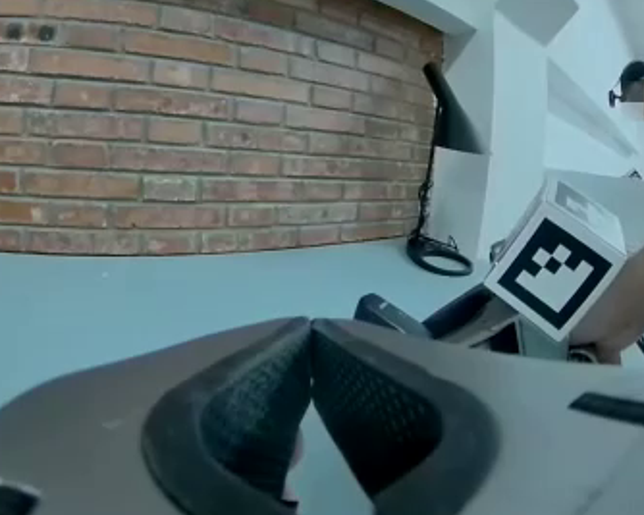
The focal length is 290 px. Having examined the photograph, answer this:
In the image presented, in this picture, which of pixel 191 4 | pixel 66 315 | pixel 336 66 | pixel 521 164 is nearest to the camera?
pixel 66 315

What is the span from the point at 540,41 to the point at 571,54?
574 millimetres

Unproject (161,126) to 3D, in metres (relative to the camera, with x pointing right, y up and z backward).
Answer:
(-0.320, 0.241, -0.480)

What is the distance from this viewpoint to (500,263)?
0.558 feet

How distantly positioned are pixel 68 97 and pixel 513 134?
1.145m

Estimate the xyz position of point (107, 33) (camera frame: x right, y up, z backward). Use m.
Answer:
(-0.416, 0.392, -0.355)

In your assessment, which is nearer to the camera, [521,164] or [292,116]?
[292,116]

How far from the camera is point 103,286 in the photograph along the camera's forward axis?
1.423 feet

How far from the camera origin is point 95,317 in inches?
14.34

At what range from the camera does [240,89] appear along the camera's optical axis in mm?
523

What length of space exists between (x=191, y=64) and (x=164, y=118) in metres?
0.125

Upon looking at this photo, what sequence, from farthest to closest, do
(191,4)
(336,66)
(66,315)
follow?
(336,66)
(191,4)
(66,315)

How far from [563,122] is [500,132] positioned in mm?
1450

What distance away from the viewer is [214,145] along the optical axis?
0.546 m

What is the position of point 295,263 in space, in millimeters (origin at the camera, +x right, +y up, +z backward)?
(-57, -14, -652)

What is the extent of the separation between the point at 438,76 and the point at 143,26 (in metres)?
0.709

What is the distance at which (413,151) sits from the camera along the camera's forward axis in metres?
0.819

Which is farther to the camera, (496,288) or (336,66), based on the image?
(336,66)

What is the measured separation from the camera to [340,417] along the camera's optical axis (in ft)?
0.335

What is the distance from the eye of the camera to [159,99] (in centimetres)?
45.7

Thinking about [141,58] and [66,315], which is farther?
[141,58]

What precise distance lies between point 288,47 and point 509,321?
65.0 cm

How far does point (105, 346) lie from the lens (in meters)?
0.323
